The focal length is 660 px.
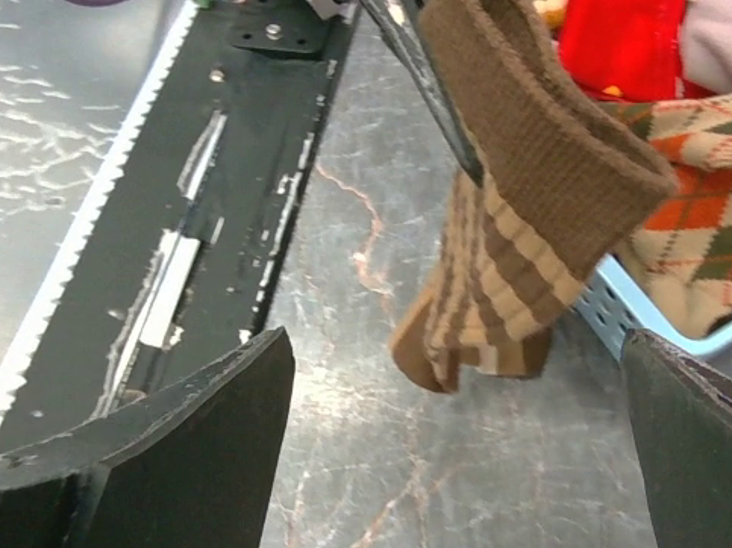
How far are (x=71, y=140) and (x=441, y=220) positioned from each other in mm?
251

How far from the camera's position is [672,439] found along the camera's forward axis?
0.353ft

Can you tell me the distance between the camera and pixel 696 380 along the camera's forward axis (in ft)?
0.332

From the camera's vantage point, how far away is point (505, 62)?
4.56 inches

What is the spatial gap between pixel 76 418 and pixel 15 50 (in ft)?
0.969

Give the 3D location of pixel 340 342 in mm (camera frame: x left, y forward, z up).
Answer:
(13, 369, -38)

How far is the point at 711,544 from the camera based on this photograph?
3.56 inches

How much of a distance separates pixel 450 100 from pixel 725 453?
0.309 feet

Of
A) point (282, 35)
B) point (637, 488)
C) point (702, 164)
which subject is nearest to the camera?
point (702, 164)

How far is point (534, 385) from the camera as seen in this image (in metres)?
0.342

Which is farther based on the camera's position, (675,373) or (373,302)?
(373,302)

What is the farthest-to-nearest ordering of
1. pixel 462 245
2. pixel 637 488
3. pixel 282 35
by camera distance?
pixel 282 35, pixel 637 488, pixel 462 245

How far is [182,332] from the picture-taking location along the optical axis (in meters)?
0.382

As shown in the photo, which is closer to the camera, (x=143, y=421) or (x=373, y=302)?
(x=143, y=421)

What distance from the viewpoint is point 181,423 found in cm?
9.6

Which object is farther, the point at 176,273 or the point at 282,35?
the point at 282,35

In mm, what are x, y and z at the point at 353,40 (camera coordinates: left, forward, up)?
(7, 487, 173)

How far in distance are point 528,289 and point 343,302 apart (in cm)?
24.1

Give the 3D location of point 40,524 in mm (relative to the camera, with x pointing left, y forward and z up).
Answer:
(30, 66, -23)

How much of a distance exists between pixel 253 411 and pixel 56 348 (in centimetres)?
29.8

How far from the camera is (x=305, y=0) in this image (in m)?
0.498

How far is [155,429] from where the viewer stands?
0.093 m

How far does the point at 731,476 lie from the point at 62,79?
509 millimetres
